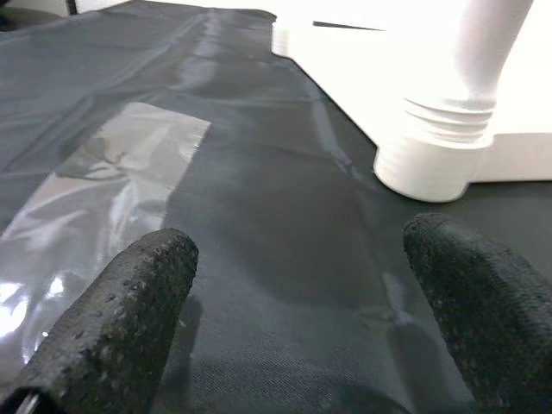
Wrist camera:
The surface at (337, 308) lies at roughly 14.3 centimeters from the camera.
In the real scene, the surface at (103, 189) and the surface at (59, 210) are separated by 2.5 centimeters, point to point.
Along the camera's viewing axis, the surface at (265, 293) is 14.5 centimeters out.
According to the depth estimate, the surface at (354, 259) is 16.9 centimeters from the camera.
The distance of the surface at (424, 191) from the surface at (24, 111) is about 29.3 centimeters.
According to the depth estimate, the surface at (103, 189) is 18.8 centimeters from the camera.
